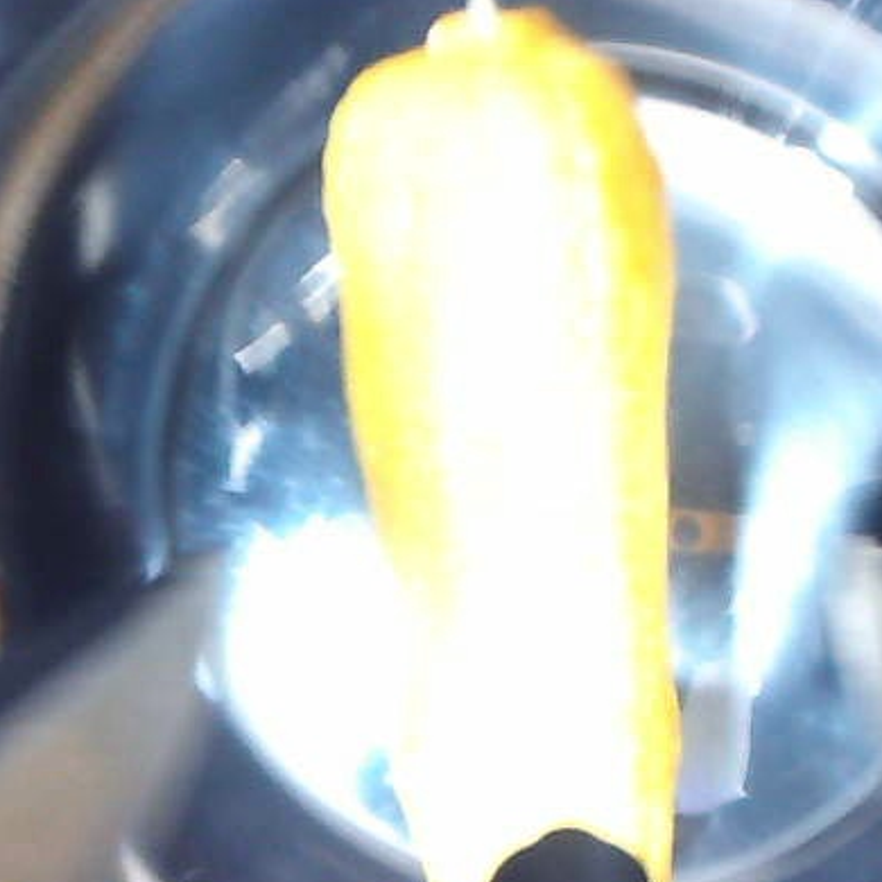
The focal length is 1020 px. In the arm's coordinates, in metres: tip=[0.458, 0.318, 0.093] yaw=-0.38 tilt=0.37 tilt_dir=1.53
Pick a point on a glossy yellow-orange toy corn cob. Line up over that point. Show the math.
Glossy yellow-orange toy corn cob: at (505, 442)
Going straight down, the gripper lands at: (555, 566)
Error right in the image ≈ -0.001 m
Error up in the image ≈ 0.019 m
Image right, in the arm's axes = (cos(yaw), sin(yaw)) = (cos(-0.38), sin(-0.38)) = (0.929, -0.371)
Image up, in the arm's axes = (-sin(yaw), cos(yaw)) = (0.371, 0.929)
Move = error right × image right + error up × image up = -0.001 × (0.929, -0.371) + 0.019 × (0.371, 0.929) = (0.006, 0.018) m
Target = tip + move = (0.458, 0.318) + (0.006, 0.018) = (0.464, 0.336) m
Distance to move = √(0.006² + 0.018²) = 0.019 m
Lined up already (within 0.02 m)? 0.019 < 0.02, so yes
